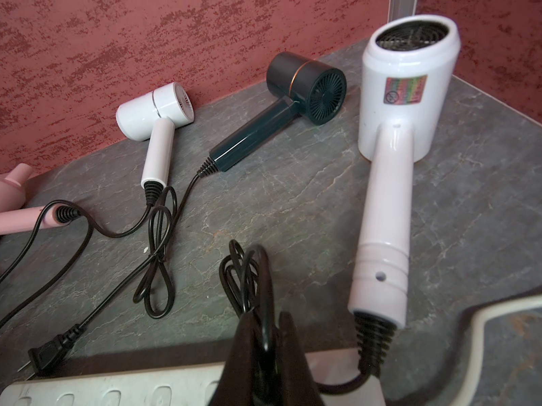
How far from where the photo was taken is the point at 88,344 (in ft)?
0.750

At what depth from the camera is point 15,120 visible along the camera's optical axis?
420mm

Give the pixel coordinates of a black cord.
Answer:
(243, 274)

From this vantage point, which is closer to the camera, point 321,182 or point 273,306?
point 273,306

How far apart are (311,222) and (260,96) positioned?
27.4 centimetres

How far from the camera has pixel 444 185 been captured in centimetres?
22.4

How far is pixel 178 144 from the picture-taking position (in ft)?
1.300

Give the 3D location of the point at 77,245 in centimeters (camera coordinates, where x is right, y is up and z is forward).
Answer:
(-27.1, -5.6, 31.6)

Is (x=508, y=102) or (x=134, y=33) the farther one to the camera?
(x=134, y=33)

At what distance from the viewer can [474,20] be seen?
0.322m

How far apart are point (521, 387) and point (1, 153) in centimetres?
79.5

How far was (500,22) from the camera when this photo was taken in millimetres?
294

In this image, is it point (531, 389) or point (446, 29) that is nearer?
point (531, 389)

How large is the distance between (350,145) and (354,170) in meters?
0.039

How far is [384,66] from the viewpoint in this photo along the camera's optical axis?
186 millimetres

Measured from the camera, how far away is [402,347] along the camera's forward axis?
16.4 centimetres

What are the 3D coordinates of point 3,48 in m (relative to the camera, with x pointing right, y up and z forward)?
(-0.418, 0.224, 0.346)

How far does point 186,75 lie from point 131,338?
0.407 m
